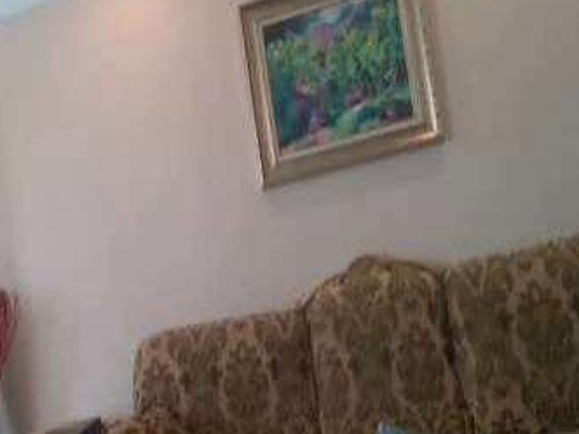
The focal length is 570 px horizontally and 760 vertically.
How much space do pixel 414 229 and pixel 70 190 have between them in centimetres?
156.5

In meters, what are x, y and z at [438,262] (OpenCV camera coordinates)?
(0.604, 0.143, 2.457)

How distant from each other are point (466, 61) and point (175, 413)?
1614 mm

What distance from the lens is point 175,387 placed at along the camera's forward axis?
7.187 feet

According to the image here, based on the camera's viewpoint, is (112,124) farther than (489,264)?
Yes

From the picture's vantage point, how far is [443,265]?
2452mm

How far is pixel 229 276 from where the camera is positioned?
2.52 m

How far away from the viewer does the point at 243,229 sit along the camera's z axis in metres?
2.53

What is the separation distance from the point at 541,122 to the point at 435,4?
0.56m

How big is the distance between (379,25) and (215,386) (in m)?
1.34

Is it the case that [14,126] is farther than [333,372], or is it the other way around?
[14,126]

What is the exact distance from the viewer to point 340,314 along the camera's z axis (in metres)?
2.23

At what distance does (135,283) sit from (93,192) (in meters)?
0.39

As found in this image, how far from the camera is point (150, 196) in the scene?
2.58 m

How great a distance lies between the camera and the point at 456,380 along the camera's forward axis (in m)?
2.10

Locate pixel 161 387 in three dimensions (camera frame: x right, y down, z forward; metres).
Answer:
(-0.510, 0.510, 2.198)

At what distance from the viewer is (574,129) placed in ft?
8.06

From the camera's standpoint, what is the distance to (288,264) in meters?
2.51

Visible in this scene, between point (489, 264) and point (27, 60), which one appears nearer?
point (489, 264)

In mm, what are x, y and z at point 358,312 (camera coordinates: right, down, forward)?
(254, 275, 2213)

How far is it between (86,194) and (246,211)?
772 millimetres
